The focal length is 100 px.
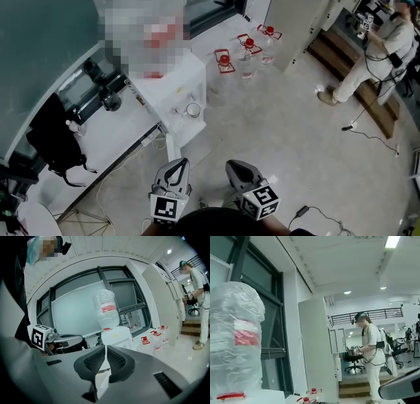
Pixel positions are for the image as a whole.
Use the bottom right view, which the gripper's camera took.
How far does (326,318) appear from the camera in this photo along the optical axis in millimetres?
1631

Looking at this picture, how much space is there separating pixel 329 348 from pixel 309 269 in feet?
6.72

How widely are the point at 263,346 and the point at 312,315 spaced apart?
89.9 centimetres

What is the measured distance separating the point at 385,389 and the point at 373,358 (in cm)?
163.3

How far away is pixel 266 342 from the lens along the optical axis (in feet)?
5.11

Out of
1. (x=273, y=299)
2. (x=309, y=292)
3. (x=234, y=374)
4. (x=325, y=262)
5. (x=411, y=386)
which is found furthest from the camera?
(x=309, y=292)

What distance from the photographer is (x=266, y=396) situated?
13.28 inches

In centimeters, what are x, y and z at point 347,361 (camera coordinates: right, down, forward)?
(105.8, 130.7, 310.0)

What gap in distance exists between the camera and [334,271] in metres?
2.78

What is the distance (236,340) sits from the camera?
0.32 meters

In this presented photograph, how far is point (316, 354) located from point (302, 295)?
129.0cm

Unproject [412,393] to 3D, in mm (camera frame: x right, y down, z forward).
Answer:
(131, 86, 83)

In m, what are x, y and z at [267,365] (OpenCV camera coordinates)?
(-0.822, 0.735, 1.567)

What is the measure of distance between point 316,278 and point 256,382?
9.815 feet

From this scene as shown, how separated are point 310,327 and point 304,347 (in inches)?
12.61

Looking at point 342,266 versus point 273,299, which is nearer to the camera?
point 273,299

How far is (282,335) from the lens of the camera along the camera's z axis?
166.3cm

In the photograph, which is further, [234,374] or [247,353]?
[247,353]

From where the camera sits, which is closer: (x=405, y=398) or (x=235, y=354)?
(x=405, y=398)

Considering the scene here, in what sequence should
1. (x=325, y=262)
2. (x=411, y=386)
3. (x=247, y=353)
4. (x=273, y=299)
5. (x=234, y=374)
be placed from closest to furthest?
(x=411, y=386), (x=234, y=374), (x=247, y=353), (x=273, y=299), (x=325, y=262)

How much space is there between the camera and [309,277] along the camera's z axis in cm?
287.9

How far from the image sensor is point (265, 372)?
4.953 ft

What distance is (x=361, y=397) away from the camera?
1.63m
